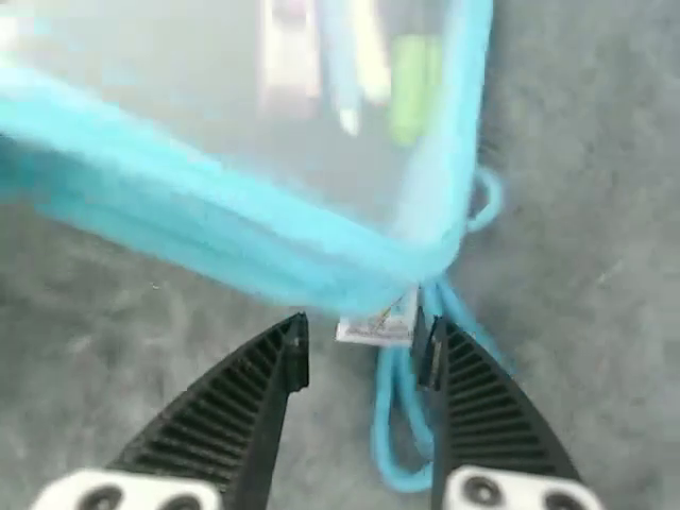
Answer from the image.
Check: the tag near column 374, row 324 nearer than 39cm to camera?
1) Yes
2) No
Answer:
1
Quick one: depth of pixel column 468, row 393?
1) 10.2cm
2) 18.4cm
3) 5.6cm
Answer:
1
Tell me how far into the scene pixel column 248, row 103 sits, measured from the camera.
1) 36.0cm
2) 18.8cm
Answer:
2
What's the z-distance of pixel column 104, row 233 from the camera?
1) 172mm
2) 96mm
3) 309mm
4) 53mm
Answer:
1
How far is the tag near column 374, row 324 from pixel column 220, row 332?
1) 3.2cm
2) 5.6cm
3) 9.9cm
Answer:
2
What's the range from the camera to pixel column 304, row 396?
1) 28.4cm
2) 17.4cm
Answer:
2
